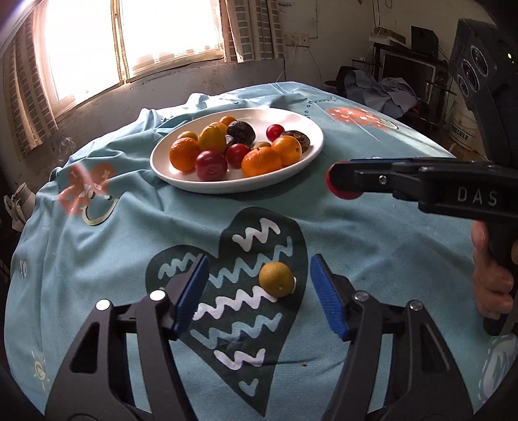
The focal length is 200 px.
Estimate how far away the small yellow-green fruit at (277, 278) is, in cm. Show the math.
Real size: about 2.4 cm
Edges: (265, 291), (289, 267)
Apparent size = sqrt((289 - 265)^2 + (291 - 267)^2) = 34 px
Distance = focal length * real size / apparent size = 200 * 2.4 / 34 = 14.1 cm
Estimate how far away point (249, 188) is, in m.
0.198
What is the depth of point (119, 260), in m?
0.163
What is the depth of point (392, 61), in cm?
89.8
